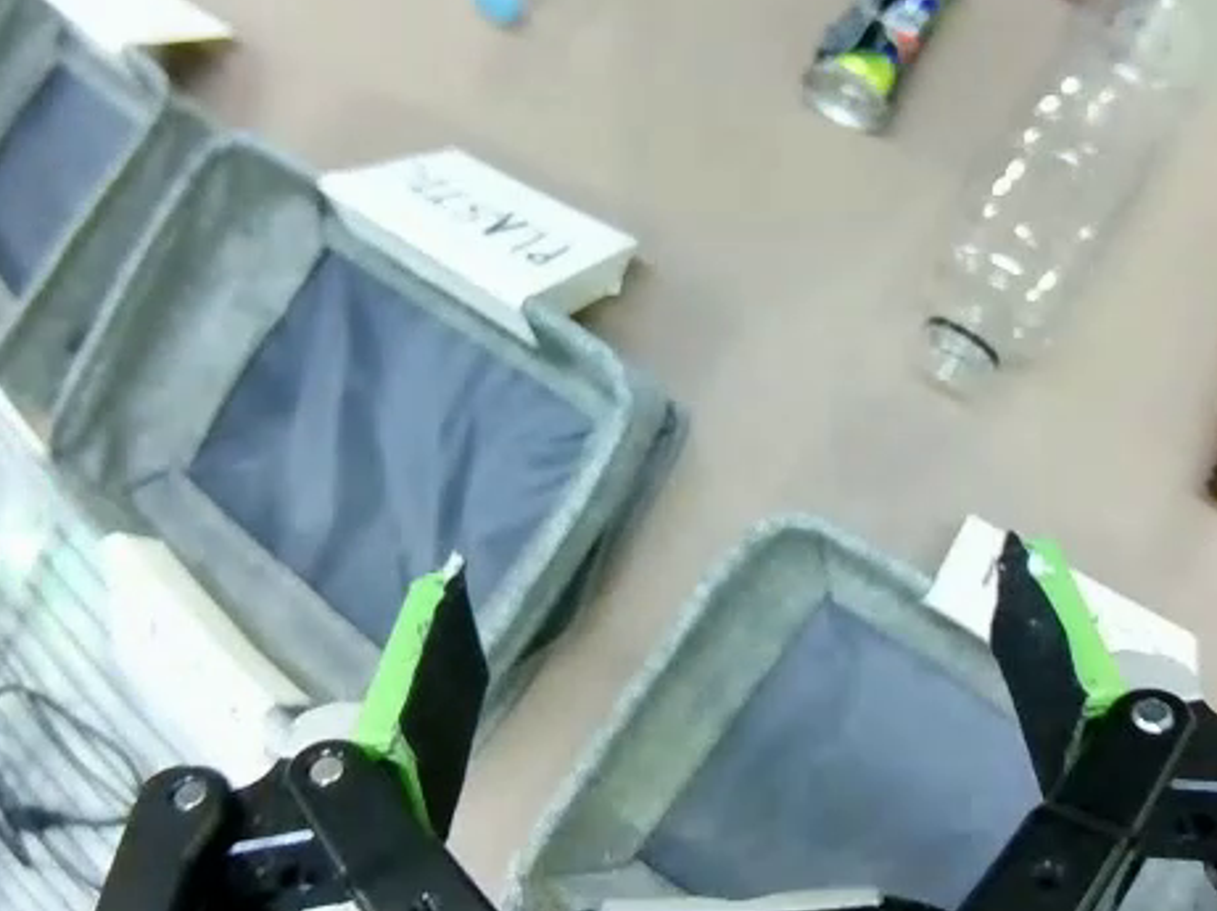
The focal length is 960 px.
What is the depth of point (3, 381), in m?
0.444
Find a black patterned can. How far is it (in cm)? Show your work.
Location: (864, 59)
Edge pixels: (850, 8), (920, 45)
Apparent size = √((920 − 850)² + (45 − 8)²) = 79 px
Real size ≈ 4.4 cm
Distance from the camera = focal length × real size ÷ apparent size = 960 × 4.4 ÷ 79 = 53.5 cm
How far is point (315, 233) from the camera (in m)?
0.497
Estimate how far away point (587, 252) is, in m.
0.439
